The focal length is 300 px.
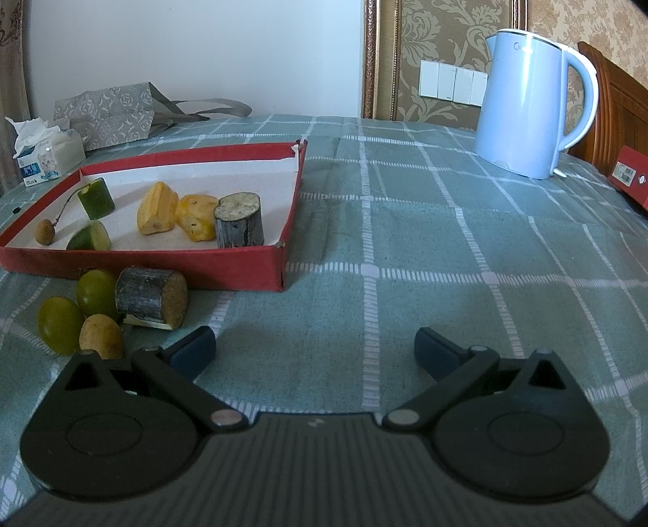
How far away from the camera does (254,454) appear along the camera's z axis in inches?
1.78

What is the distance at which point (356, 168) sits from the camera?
35.2cm

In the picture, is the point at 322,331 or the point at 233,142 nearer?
the point at 322,331

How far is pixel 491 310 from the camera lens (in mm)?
171

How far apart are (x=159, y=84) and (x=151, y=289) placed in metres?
0.85

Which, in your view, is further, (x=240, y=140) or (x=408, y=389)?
(x=240, y=140)

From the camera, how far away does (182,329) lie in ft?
0.53

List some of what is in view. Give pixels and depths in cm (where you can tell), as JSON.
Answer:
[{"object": "small brown longan", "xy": [43, 232]}, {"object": "red tray", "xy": [162, 262], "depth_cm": 17.0}, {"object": "blue kettle", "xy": [527, 106], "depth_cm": 33.3}, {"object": "dark stump", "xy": [239, 220], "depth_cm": 19.7}]

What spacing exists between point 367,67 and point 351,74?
11.3 cm

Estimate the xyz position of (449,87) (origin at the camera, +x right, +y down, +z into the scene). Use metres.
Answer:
(0.320, -0.401, 0.584)

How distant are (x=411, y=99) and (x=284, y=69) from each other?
1.089ft

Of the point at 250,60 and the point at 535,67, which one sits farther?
the point at 250,60

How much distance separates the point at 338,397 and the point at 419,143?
435 millimetres

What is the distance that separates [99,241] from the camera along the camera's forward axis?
7.37 inches

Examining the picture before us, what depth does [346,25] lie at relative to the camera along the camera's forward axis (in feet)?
1.95

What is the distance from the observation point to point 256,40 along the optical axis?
631mm

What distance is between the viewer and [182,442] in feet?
0.15

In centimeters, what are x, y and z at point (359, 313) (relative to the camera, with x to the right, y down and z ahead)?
(2.6, 3.3, 17.3)
